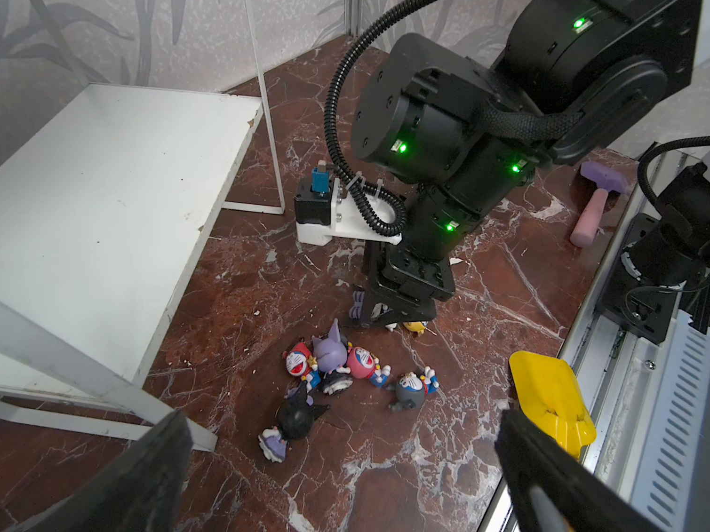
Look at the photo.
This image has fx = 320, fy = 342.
> please estimate depth for the yellow scoop at pixel column 550, row 397
Tell me briefly.
30.9 cm from the camera.
> How far must you still advance to be level with the toy at pixel column 296, row 415? Tell me briefly.
Roughly 13.3 cm.
> Is the gripper to the left of the yellow scoop at pixel column 550, row 397 in the image? (Y/N)
Y
> Which direction and how far sideways to align the fingertips with the toy at pixel column 296, row 415? Reply in plain English.
For the toy at pixel column 296, row 415: 4.0 cm to the left.
